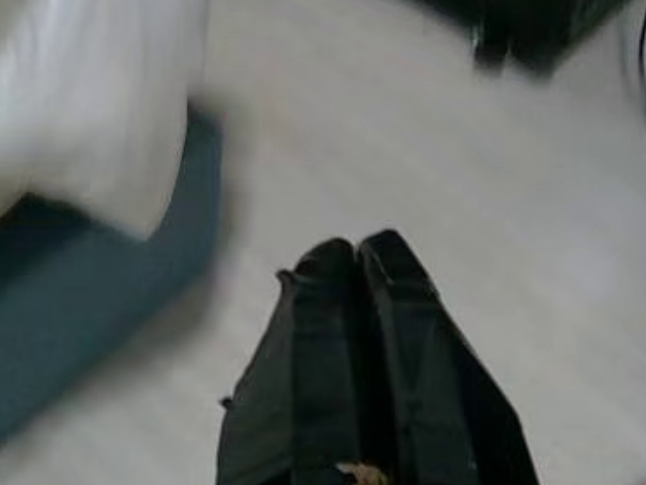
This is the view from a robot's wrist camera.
the surface at (70, 411) camera distance:
61.4 cm
the surface at (442, 120) camera distance:
85.8 cm
the surface at (77, 160) camera distance:
30.7 cm
the surface at (201, 307) camera distance:
69.0 cm
the surface at (394, 411) camera distance:
7.0 cm
